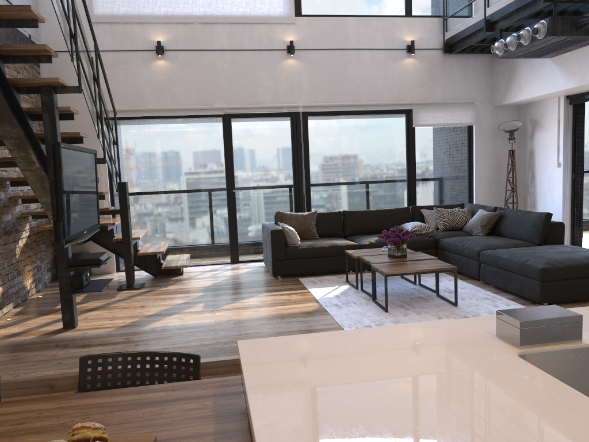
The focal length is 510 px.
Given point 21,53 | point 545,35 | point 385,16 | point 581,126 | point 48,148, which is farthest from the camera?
point 385,16

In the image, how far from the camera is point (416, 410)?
43.6 inches

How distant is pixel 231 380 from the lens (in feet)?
5.58

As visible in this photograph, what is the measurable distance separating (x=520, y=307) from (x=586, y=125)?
137 feet

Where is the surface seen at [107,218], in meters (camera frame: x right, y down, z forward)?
(-2.42, -0.14, 6.61)

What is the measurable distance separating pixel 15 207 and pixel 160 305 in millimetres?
1894

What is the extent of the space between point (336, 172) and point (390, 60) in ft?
5.69

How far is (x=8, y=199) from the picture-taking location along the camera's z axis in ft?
16.9

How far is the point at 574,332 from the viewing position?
4.83ft

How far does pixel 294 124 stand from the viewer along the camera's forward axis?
23.1 feet

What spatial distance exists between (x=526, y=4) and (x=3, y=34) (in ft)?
18.1

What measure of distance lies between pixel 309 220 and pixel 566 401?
5437mm

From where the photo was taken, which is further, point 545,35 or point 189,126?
point 189,126

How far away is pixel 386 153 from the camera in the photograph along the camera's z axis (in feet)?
24.1

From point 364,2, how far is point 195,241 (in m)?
4.05

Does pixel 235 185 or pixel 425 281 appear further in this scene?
pixel 235 185

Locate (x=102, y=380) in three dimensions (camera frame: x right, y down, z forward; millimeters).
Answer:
(-733, 580, 1948)

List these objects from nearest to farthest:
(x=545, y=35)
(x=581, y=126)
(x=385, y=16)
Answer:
1. (x=545, y=35)
2. (x=581, y=126)
3. (x=385, y=16)

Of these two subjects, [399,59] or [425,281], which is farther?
[399,59]

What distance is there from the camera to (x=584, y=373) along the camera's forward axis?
146 centimetres

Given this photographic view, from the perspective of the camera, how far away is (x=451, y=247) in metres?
5.86

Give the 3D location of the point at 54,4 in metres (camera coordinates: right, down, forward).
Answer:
(-1.74, -1.63, 3.71)

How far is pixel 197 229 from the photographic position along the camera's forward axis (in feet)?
23.0
